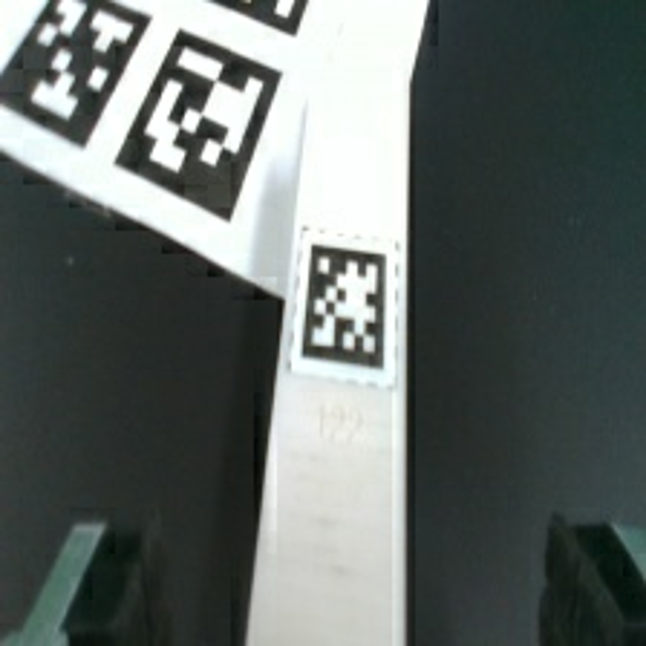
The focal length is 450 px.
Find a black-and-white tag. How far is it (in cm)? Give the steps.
Pixel: (341, 361)
Edges: (296, 303), (397, 312)
Apparent span = sqrt((397 - 296)^2 + (312 - 303)^2) = 101 px
Physical span: about 2.5 cm
Distance = focal length * physical span / apparent span = 450 * 2.5 / 101 = 11.1 cm
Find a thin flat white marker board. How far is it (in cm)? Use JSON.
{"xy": [145, 87], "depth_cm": 18.4}
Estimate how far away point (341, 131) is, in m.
0.134
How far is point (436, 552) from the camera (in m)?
0.123
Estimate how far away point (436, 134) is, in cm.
17.5
